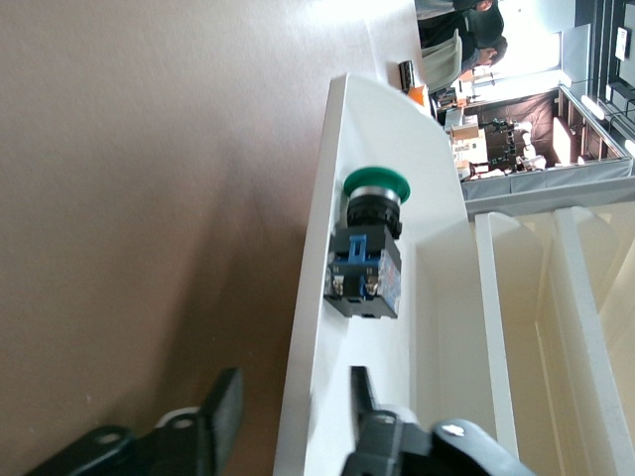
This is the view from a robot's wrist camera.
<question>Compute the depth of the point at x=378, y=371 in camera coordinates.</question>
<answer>9.4 inches</answer>
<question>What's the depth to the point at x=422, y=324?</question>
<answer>13.3 inches</answer>
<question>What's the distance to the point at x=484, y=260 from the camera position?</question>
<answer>12.9 inches</answer>
